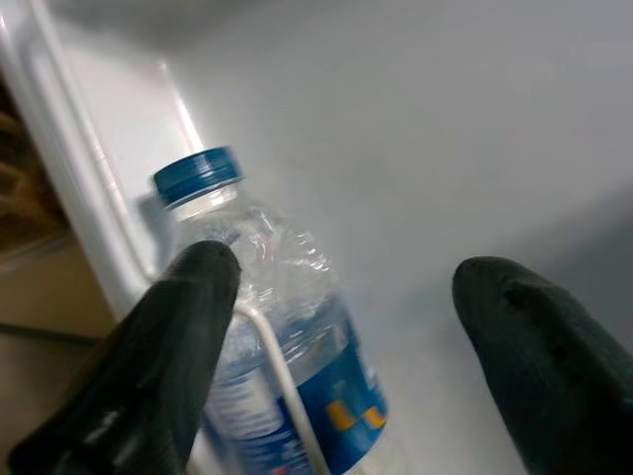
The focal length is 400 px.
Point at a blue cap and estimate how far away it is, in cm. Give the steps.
Pixel: (208, 170)
Endpoints: (157, 190), (235, 159)
Size in the image = √((235 - 157)² + (190 - 159)²) = 84 px
True size ≈ 3.1 cm
Depth = focal length · true size / size in the image = 400 · 3.1 / 84 = 14.8 cm
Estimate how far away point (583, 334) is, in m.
0.063
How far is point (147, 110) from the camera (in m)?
0.187
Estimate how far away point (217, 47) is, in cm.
19.9
